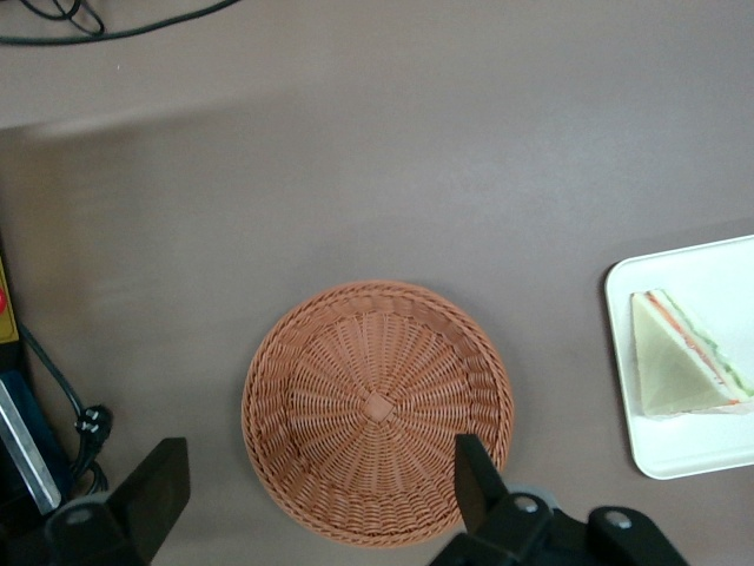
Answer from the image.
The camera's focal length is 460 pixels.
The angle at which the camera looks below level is 88°.
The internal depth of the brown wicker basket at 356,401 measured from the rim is 5 centimetres.
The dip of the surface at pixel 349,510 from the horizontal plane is 58°.
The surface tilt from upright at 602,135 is 90°.
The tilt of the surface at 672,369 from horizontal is 75°.
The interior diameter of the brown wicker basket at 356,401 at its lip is 27 centimetres.
